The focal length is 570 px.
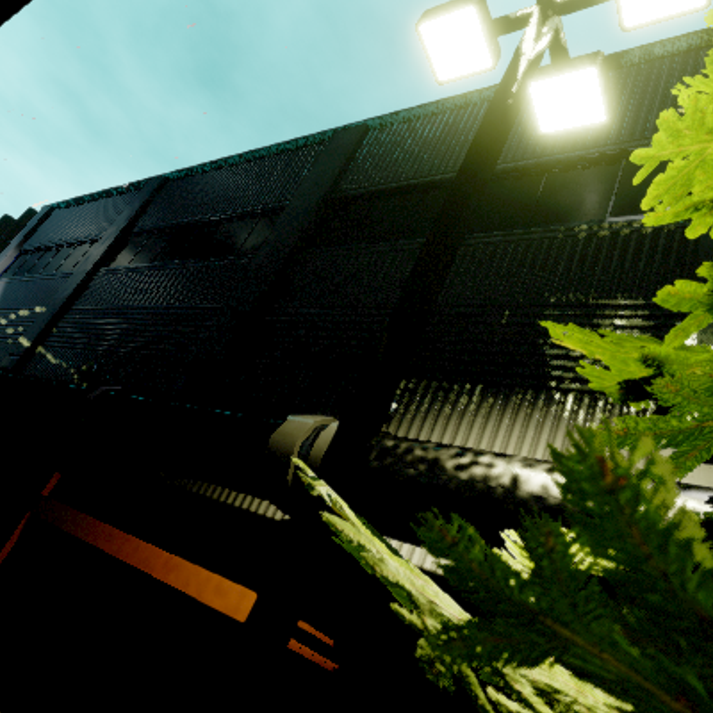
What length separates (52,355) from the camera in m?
14.4

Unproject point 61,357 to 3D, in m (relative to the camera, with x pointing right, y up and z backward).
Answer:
(-7.67, -0.01, -14.05)

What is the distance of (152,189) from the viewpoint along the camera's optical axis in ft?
59.1

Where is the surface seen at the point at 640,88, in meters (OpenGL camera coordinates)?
(4.67, 4.48, -10.07)

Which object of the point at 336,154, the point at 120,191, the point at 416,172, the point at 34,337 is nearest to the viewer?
the point at 416,172

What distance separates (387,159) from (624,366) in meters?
11.0

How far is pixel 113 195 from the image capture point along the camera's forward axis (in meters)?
20.4

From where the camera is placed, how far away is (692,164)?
1676 millimetres

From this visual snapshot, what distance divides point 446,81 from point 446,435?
415cm

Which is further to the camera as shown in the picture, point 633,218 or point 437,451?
point 633,218

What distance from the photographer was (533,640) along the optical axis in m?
0.42

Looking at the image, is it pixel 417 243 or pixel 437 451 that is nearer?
pixel 437 451

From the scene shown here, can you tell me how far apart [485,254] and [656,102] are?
3695mm

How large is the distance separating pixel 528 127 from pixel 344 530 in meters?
11.4

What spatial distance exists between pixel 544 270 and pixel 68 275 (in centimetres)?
1499

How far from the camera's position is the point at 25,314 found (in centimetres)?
1713

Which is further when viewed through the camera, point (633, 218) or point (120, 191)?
point (120, 191)

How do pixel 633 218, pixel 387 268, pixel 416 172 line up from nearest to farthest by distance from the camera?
pixel 633 218, pixel 387 268, pixel 416 172

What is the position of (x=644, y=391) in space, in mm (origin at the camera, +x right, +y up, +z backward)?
(866, -106, -1838)

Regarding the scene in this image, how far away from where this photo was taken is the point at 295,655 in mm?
6468

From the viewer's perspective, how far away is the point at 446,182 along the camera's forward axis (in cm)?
1102

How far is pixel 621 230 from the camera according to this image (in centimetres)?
830

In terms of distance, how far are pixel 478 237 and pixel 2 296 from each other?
1761 cm
